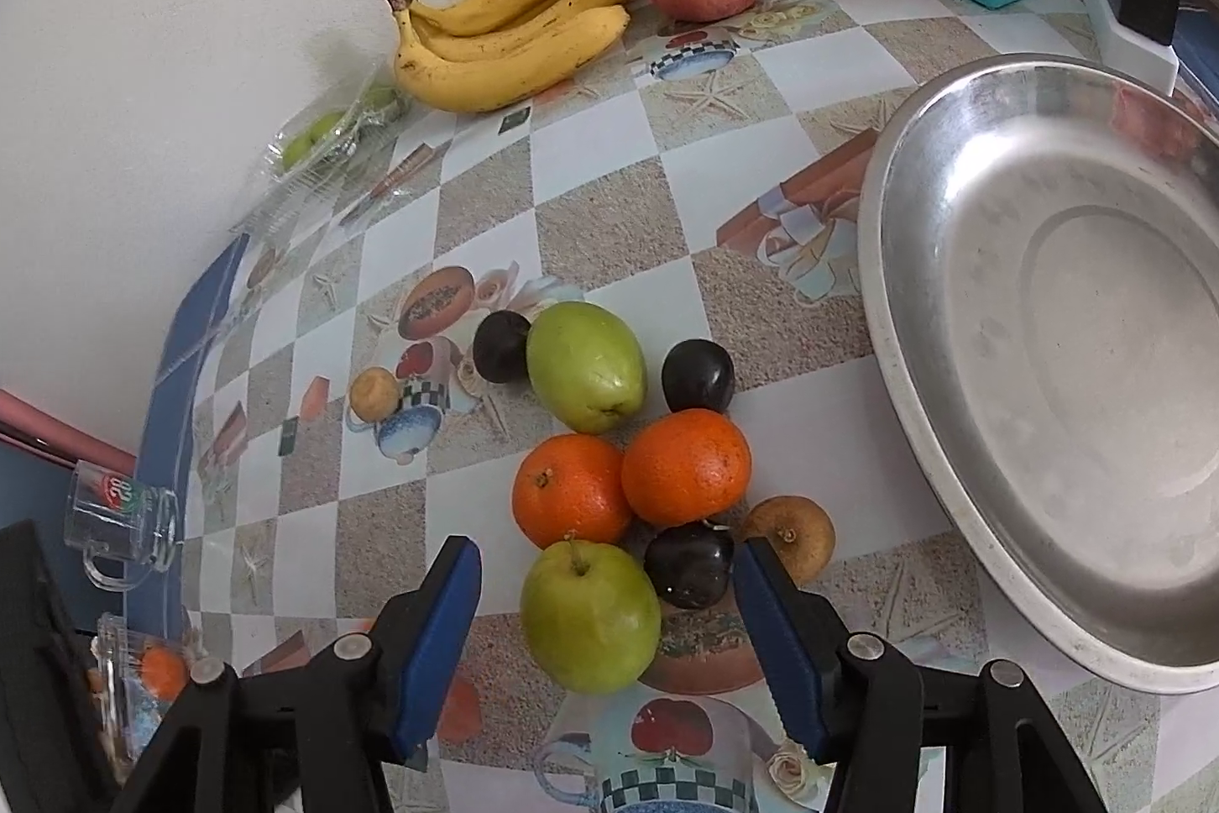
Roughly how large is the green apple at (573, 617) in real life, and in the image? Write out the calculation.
Real span ≈ 3.8 cm
Edges: (520, 617), (661, 617)
Span in pixels = 661 - 520 = 141 px
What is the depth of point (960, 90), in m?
0.13
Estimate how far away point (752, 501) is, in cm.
15.8
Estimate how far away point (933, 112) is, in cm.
13.5
